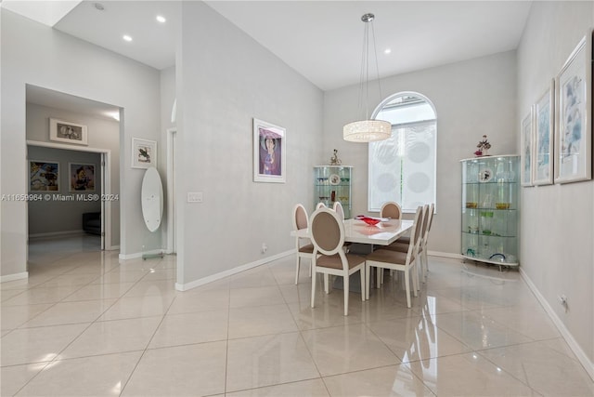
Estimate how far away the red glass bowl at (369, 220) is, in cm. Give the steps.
Endpoints: (357, 218), (380, 222)
True size ≈ 31.4 cm
Size in pixels = √((380 - 357)² + (222 - 218)²) = 23 px
Focal length ≈ 270 px
Depth = focal length · true size / size in pixels = 270 · 31.4 / 23 = 368.6 cm
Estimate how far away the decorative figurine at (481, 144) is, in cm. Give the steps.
Endpoints: (486, 134), (478, 156)
True size ≈ 36.4 cm
Size in pixels = √((486 - 478)² + (156 - 134)²) = 23 px
Depth = focal length · true size / size in pixels = 270 · 36.4 / 23 = 427.3 cm
